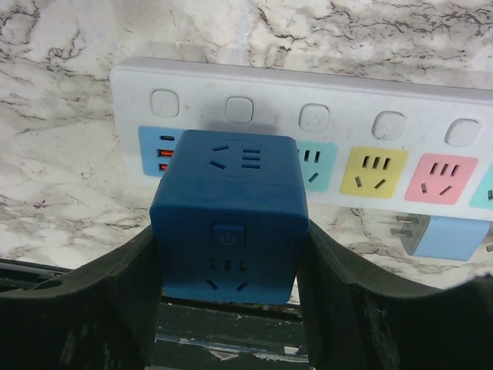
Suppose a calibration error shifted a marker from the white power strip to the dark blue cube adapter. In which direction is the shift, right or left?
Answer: left
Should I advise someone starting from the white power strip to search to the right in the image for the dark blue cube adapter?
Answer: no
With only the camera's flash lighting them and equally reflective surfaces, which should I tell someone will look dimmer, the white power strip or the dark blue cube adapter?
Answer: the white power strip
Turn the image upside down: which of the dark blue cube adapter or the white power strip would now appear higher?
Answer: the dark blue cube adapter
